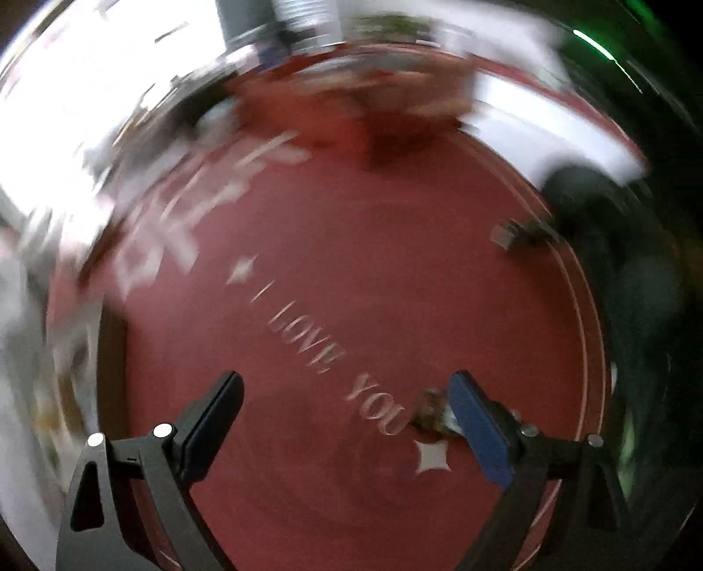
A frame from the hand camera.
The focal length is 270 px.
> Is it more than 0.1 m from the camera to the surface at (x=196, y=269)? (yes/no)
Yes.
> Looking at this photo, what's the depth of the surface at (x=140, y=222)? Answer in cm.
I'd estimate 27.7 cm.
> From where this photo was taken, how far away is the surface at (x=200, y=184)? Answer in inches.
About 11.2 in.
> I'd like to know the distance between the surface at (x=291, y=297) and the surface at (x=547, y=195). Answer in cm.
I get 27.5 cm.
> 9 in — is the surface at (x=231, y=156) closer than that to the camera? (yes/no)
No.
